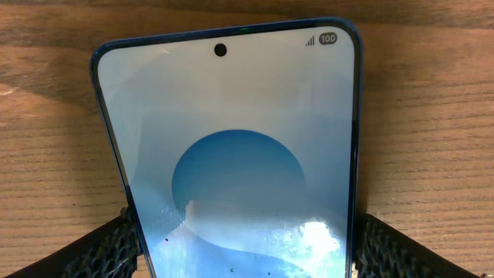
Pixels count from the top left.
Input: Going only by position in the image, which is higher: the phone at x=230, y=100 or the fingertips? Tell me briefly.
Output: In the image, the phone at x=230, y=100 appears higher than the fingertips.
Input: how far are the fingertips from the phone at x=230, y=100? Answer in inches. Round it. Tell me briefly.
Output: About 2 in.
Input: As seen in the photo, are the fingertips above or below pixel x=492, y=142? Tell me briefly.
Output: The fingertips appear below pixel x=492, y=142 in the photo.
